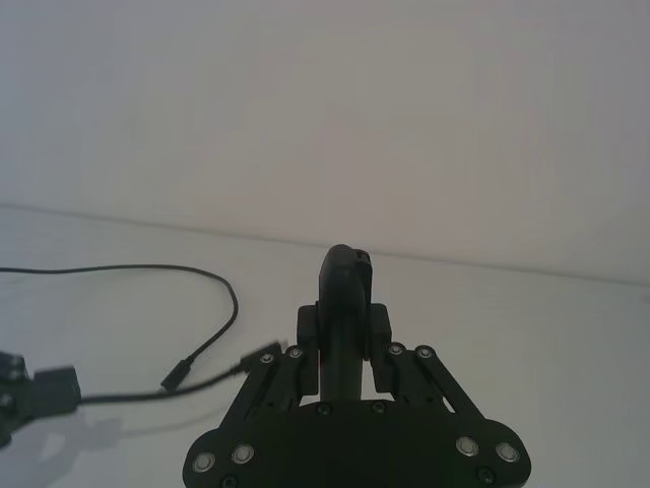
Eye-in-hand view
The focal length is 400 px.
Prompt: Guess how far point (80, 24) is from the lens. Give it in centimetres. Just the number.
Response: 50.3

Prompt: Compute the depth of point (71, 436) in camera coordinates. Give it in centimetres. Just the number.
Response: 27.8

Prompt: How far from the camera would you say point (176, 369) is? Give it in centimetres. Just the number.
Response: 31.7

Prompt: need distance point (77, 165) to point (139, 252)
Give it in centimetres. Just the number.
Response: 21.3

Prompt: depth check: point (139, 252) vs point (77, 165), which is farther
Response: point (77, 165)

